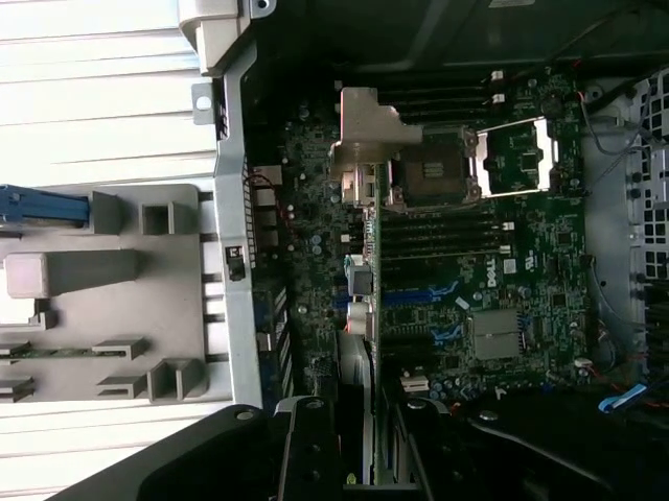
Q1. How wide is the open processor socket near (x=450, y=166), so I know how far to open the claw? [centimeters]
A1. I'd estimate 7 centimeters.

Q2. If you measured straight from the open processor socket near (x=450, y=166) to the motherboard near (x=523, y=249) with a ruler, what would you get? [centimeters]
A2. Close to 11 centimeters.

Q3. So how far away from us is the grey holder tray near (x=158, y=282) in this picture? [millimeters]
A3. 396 millimeters.

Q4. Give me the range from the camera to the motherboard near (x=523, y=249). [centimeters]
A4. That's 39 centimeters.

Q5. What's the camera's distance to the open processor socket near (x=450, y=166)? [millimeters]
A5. Depth: 379 millimeters.

